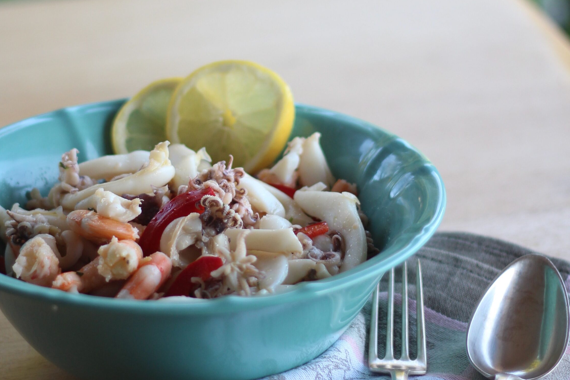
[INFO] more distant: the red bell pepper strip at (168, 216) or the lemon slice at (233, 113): lemon slice
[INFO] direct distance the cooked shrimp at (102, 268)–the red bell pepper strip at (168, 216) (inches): 1.5
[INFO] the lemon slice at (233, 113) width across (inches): 2.2
